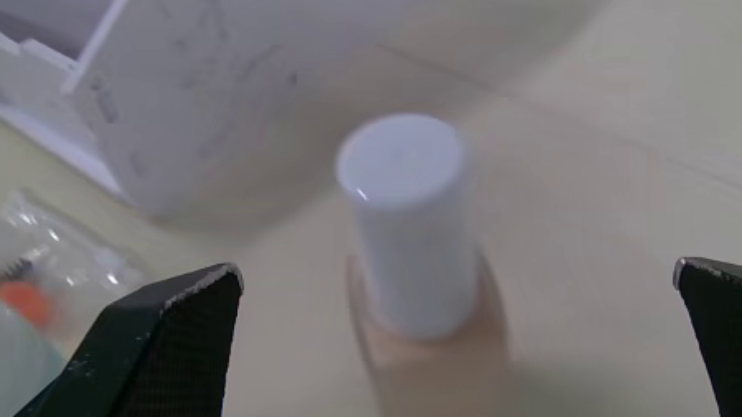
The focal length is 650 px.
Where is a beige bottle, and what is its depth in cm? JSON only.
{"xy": [422, 287], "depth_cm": 12.7}
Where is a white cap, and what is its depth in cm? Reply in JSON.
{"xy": [404, 162], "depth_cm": 11.5}
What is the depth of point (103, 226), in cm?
25.2
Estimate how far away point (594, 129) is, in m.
0.262
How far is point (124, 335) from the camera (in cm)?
6.8
